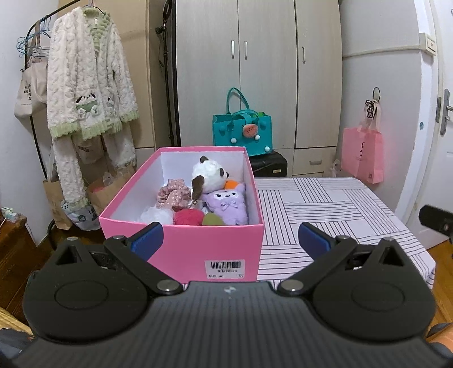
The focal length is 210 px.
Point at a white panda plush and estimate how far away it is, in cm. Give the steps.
Position in the image: (209, 177)
Opposite edges: (192, 175), (222, 188)
Size in the image = √((222 - 192)² + (188 - 175)²) = 33 px
Physical size ≈ 6.6 cm
Depth = focal length × physical size / size in the image = 210 × 6.6 / 33 = 42.0 cm
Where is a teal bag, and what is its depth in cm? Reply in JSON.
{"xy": [228, 125], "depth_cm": 96.2}
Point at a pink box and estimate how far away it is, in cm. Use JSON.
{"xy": [187, 250], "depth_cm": 22.9}
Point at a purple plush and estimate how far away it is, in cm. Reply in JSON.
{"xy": [227, 203], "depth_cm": 38.8}
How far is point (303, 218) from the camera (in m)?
0.397
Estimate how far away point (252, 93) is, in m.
1.090
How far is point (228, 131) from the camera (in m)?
0.973
